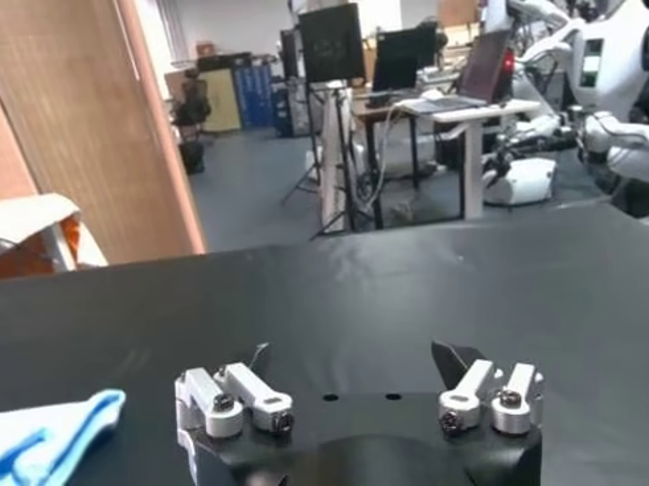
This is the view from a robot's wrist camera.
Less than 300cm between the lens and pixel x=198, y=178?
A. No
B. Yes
A
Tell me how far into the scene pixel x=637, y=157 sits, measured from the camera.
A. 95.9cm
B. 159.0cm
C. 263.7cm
B
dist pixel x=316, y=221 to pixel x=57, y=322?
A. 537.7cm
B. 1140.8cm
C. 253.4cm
C
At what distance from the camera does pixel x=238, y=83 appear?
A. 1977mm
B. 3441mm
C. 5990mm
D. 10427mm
C
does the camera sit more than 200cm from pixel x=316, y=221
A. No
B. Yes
B
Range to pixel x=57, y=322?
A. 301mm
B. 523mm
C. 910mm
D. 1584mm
B
